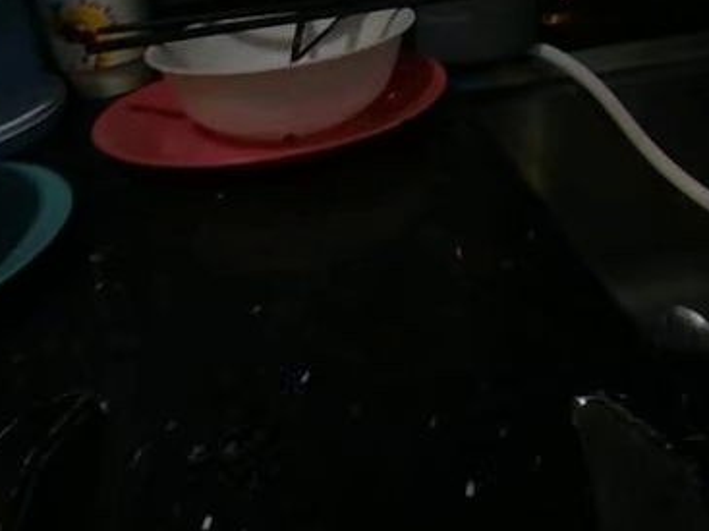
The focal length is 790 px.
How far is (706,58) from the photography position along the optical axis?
2.050ft

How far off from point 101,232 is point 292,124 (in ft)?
0.404

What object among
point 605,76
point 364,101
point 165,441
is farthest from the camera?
point 605,76

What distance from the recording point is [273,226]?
1.237 ft

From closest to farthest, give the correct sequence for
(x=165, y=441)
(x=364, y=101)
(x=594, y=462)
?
(x=594, y=462), (x=165, y=441), (x=364, y=101)

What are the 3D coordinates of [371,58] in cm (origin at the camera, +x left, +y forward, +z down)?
(-0.9, 43.4, -11.1)

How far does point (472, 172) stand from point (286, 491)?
23.1 centimetres

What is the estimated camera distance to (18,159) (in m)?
0.514

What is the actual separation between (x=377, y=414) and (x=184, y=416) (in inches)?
2.54

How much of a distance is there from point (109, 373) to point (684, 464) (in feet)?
0.771

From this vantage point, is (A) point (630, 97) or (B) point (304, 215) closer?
(B) point (304, 215)

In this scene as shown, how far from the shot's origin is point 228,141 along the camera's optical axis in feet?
1.548

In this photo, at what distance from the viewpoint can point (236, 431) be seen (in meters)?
0.245

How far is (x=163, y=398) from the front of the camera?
0.265 m

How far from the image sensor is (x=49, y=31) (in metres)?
0.608

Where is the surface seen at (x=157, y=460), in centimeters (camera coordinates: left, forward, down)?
(6.1, 23.7, 6.0)

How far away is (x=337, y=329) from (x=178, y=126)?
262 millimetres

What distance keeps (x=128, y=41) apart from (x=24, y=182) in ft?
0.380

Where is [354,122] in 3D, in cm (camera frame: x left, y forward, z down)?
(0.0, 46.3, -8.3)

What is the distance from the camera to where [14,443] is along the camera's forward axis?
0.269ft

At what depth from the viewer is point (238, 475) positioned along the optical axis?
0.227m

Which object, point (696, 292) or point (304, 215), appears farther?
point (696, 292)

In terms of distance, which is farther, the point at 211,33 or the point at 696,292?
the point at 696,292
